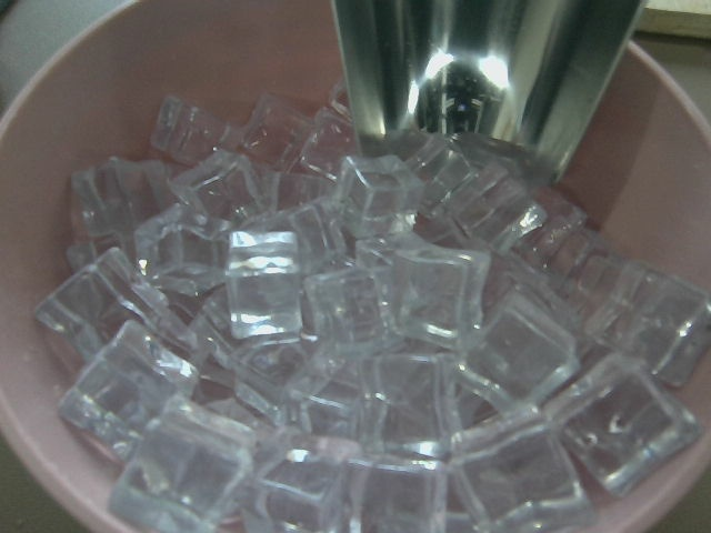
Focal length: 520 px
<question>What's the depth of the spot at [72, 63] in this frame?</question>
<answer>The spot at [72, 63] sits about 15.2 cm away.</answer>
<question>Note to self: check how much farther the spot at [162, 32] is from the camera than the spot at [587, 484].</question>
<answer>The spot at [162, 32] is 5.5 cm farther back.</answer>
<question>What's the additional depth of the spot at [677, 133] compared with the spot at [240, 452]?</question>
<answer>Estimated 3.8 cm.</answer>
